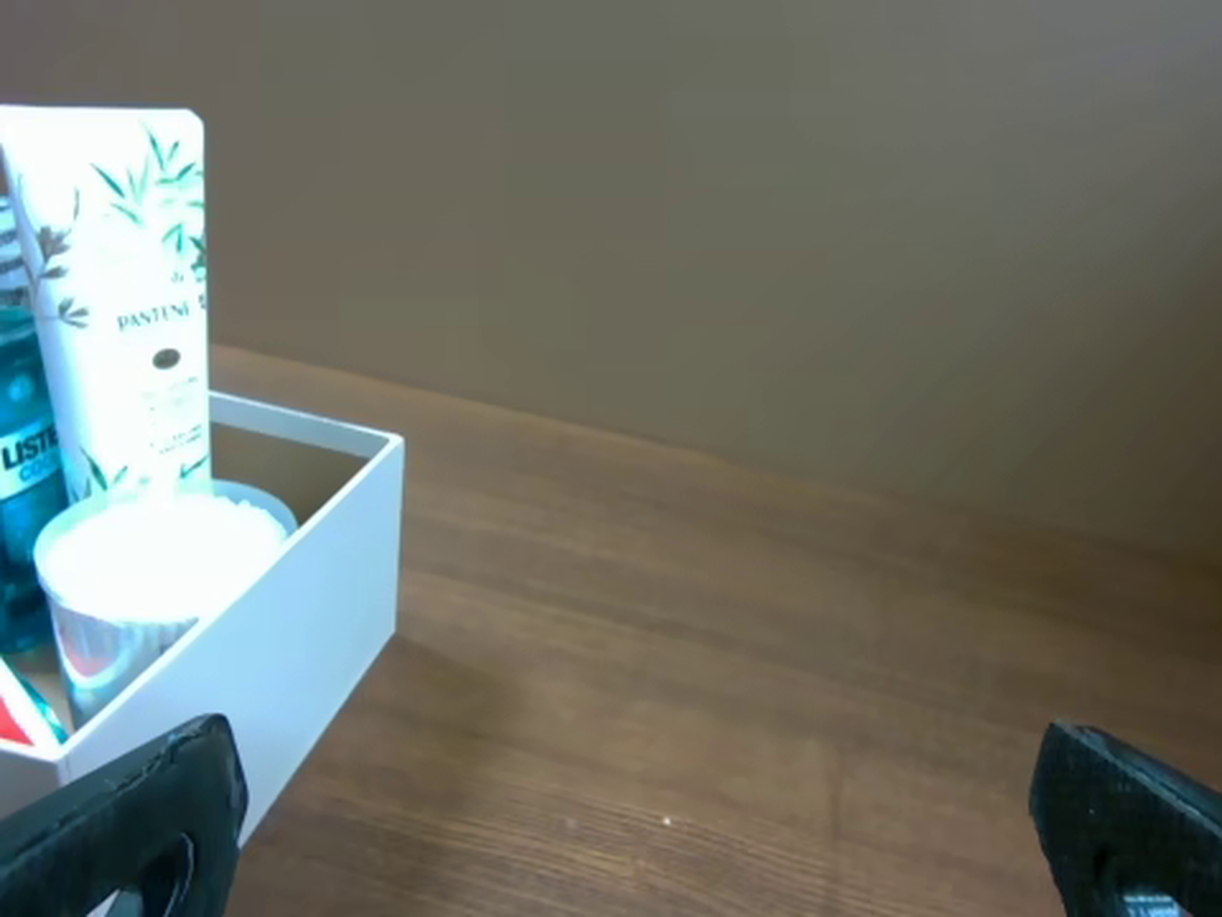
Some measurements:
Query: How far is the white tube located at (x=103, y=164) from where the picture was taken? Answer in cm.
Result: 26.9 cm
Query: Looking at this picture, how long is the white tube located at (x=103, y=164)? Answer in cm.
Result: 13.1 cm
